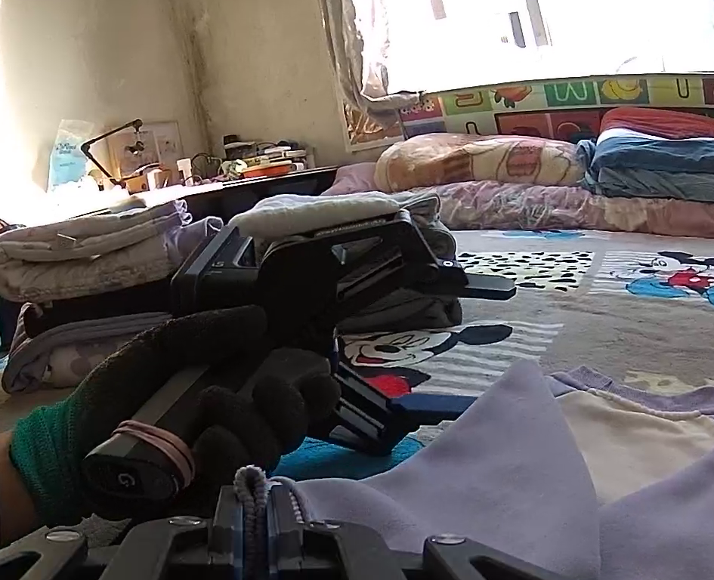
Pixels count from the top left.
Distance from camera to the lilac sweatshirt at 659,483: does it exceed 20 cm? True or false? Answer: true
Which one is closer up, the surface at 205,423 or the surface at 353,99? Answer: surface at 205,423
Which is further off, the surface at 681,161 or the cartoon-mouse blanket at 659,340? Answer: surface at 681,161
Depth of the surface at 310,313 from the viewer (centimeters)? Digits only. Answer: 29.7
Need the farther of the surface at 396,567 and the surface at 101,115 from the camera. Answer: surface at 101,115
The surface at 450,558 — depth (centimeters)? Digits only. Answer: 7.7
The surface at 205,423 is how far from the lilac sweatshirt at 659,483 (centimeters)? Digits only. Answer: 22.9
